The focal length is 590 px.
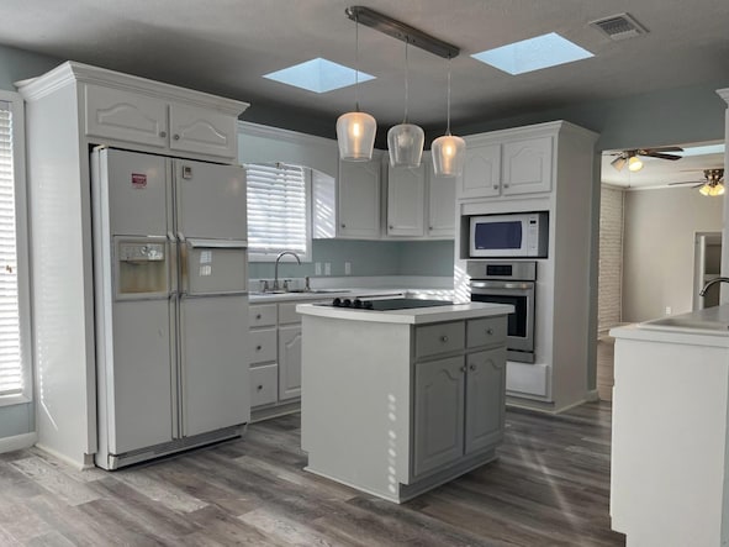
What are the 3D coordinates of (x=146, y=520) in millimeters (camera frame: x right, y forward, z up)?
(-972, 2614, -1098)

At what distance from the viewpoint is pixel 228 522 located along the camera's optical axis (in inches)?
102

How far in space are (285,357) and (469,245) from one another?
1.83 meters

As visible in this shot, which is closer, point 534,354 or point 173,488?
point 173,488

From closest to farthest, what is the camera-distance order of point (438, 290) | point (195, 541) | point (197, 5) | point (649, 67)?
point (195, 541)
point (197, 5)
point (649, 67)
point (438, 290)

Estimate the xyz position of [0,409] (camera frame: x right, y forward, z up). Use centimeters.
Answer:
(-216, 347, -80)

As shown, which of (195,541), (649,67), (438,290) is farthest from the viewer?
(438,290)

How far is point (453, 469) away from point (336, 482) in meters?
0.62

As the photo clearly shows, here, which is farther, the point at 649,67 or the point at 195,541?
the point at 649,67

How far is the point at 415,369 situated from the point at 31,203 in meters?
2.52

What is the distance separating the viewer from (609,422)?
4239mm

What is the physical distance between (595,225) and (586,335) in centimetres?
91

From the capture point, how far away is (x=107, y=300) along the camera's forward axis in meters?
3.14

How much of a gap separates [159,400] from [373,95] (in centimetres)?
274

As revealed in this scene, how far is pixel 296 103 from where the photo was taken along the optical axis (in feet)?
15.8

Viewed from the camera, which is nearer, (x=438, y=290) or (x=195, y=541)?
(x=195, y=541)

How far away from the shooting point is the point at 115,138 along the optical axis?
320cm

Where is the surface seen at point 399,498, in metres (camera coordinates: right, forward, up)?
(0.16, 2.81, -1.07)

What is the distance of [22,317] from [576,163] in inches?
160

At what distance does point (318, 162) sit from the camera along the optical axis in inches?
200

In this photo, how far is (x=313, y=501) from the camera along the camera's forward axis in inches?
111

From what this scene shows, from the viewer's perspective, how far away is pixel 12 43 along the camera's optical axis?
3398mm

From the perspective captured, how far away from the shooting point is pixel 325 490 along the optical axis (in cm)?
295
